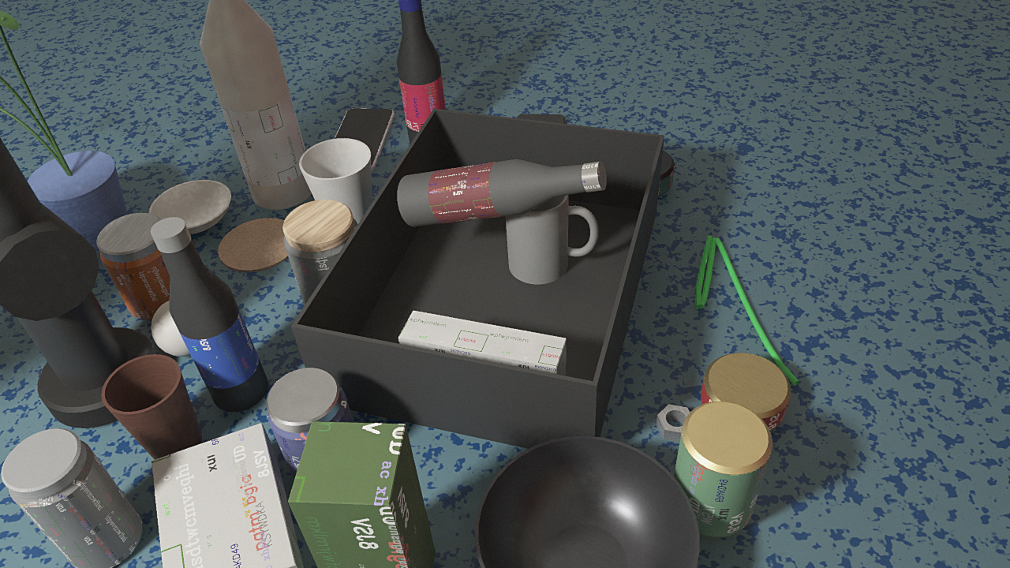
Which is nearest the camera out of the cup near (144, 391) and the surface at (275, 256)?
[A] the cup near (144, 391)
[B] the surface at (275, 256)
A
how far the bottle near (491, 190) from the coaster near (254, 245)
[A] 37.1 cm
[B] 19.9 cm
A
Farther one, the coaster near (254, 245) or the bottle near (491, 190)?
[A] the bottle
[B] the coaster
B
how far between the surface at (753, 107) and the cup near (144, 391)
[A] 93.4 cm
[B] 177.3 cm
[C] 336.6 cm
A
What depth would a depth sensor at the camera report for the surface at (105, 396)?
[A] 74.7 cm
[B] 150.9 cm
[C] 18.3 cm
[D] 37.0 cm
A
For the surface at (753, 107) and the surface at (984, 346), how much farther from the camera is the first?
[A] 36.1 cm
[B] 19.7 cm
A
